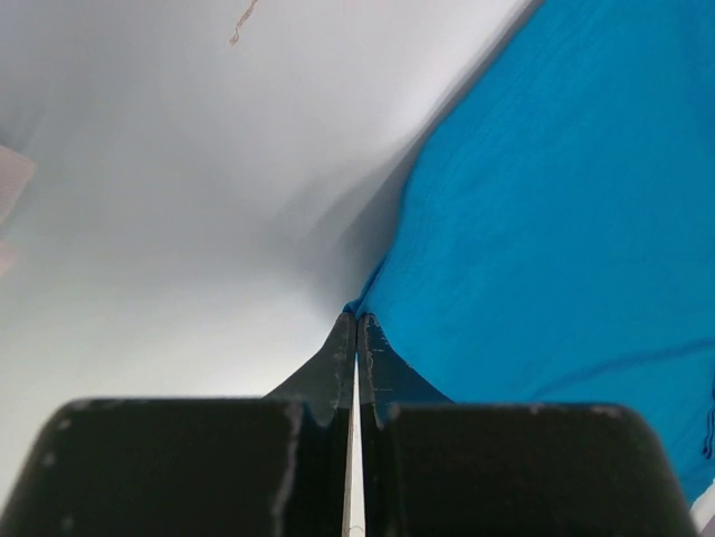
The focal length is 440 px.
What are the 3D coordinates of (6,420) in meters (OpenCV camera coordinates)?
(-0.112, 0.047, 0.136)

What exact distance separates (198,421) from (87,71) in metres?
0.117

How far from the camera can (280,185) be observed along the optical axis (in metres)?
0.148

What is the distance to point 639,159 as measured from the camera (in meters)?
0.229

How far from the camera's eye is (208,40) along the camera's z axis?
0.122 m

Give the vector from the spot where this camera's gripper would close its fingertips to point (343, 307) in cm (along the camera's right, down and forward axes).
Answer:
(-0.6, -0.3, 3.0)

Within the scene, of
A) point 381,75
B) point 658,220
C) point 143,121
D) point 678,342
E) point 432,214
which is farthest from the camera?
point 678,342

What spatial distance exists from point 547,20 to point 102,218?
17.5cm

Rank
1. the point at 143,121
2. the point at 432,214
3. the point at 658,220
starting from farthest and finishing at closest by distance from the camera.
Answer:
the point at 658,220 → the point at 432,214 → the point at 143,121

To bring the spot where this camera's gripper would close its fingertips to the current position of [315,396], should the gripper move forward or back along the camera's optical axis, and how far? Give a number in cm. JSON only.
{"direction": "back", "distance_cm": 6.9}

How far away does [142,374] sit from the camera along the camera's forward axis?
0.151 meters

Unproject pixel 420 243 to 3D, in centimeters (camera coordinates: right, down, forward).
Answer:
(2.4, -1.1, 18.3)

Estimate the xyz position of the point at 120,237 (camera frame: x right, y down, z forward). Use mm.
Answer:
(-73, -10, 132)

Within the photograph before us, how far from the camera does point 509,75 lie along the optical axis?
0.172 meters

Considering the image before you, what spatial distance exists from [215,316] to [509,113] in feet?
0.460

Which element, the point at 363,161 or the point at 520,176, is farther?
the point at 520,176

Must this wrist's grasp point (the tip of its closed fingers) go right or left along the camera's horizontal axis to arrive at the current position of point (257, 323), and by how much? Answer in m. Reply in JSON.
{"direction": "left", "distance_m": 0.038}

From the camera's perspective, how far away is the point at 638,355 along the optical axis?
311 mm

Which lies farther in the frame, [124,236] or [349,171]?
[349,171]

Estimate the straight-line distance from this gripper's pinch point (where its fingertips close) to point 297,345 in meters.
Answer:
0.038

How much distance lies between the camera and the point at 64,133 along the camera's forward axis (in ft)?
0.379

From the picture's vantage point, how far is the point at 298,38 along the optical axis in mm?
133

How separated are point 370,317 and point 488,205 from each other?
0.087 metres

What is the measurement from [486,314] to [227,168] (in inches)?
5.64

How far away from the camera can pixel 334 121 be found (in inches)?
5.84

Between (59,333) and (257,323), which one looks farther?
(257,323)
